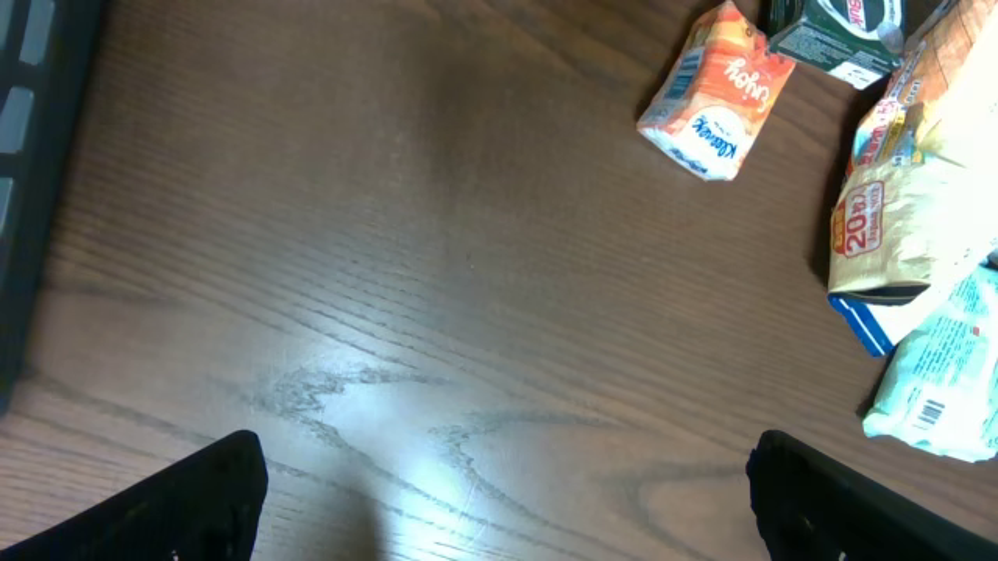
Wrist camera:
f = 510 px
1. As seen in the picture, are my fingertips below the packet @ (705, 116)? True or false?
True.
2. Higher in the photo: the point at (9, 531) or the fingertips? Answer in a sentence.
The fingertips are higher in the photo.
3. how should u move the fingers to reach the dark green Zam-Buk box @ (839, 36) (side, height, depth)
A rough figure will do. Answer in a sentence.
Travel 16 centimeters to the right, 7 centimeters up and 19 centimeters forward.
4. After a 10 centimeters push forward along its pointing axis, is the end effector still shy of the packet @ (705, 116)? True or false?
true
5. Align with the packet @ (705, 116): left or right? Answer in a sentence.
It's right for the packet @ (705, 116).
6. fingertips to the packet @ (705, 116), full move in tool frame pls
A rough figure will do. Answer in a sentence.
Measured from the fingertips in the tool frame, the packet @ (705, 116) lies 10 centimeters to the right, 4 centimeters up and 18 centimeters forward.
